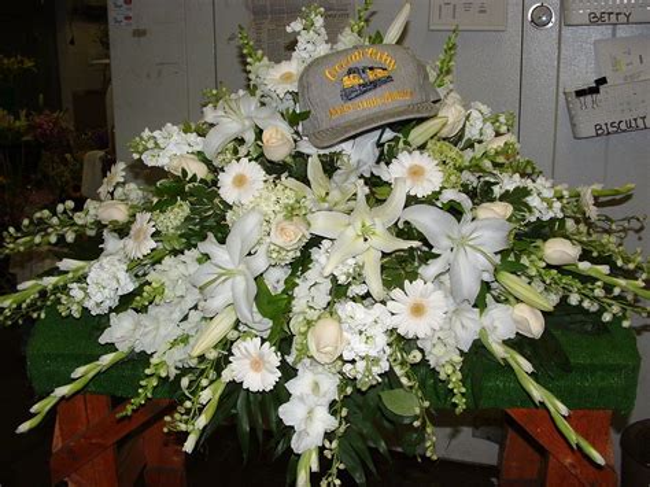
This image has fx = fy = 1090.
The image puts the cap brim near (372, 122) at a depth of 149 centimeters.
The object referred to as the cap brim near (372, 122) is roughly 19 centimeters long.
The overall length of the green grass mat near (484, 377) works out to 85 centimeters.
